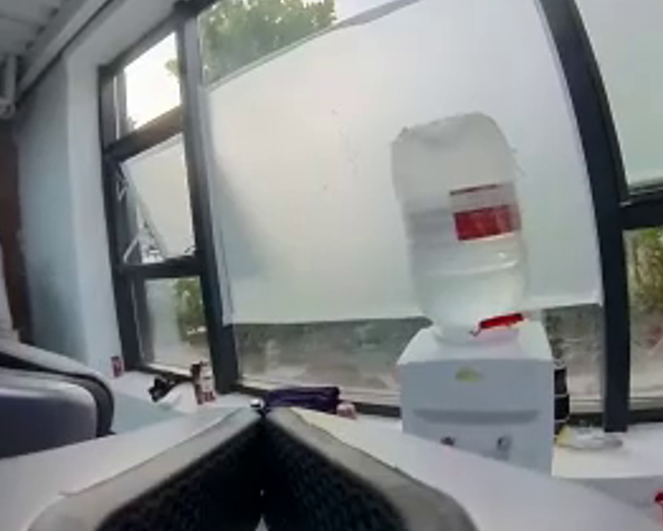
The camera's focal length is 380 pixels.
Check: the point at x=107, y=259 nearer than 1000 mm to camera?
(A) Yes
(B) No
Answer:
(B)
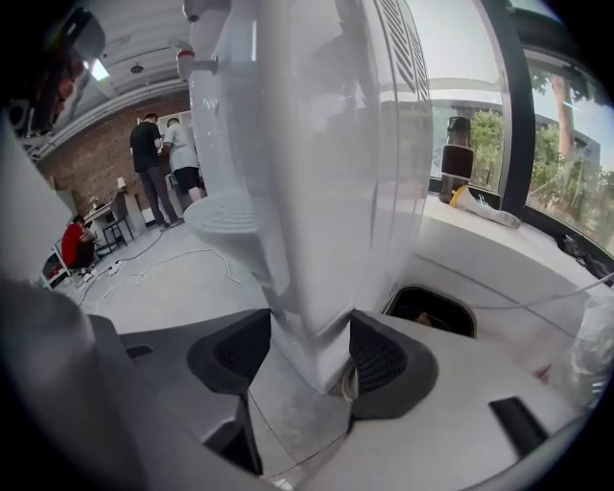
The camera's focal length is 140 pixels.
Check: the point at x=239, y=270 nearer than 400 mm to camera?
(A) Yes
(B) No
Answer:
(B)
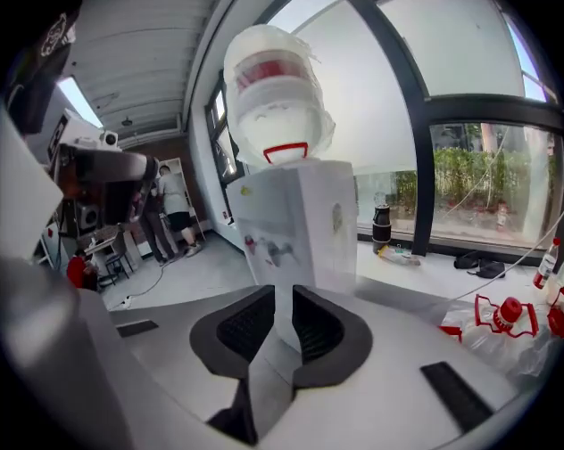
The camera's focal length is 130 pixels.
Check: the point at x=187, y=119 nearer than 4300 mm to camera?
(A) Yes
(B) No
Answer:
(A)
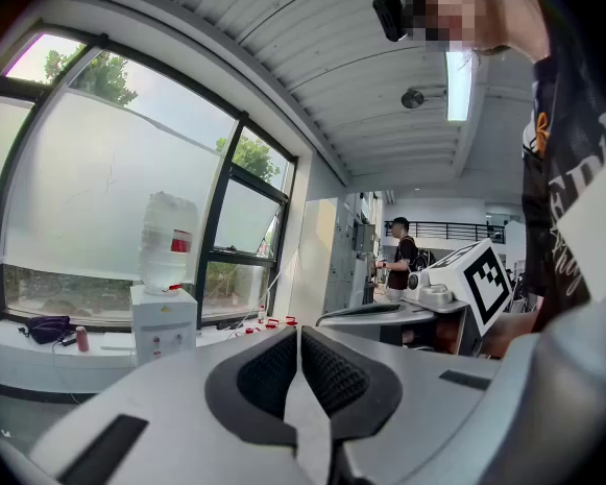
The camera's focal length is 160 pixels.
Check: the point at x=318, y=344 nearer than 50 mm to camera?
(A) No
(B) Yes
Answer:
(A)
